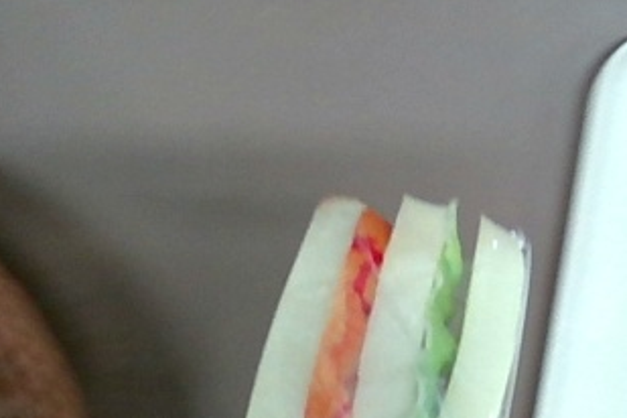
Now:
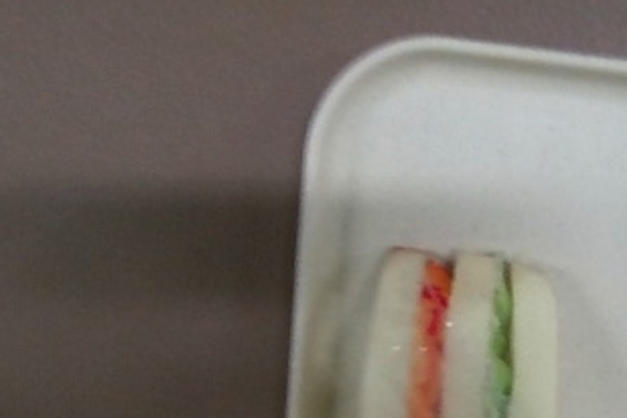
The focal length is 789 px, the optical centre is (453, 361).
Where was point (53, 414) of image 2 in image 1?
hidden
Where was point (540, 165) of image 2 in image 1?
out of view
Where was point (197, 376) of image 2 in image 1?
hidden
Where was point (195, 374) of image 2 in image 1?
hidden
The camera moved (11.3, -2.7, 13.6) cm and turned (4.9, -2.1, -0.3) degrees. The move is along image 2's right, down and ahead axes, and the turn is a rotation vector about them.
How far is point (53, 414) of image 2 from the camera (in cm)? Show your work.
In image 1: hidden, so can't triangulate
Depth by eye ≈ 25.0 cm
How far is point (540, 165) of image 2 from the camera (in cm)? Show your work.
In image 1: out of view, so can't triangulate
Depth by eye ≈ 22.4 cm
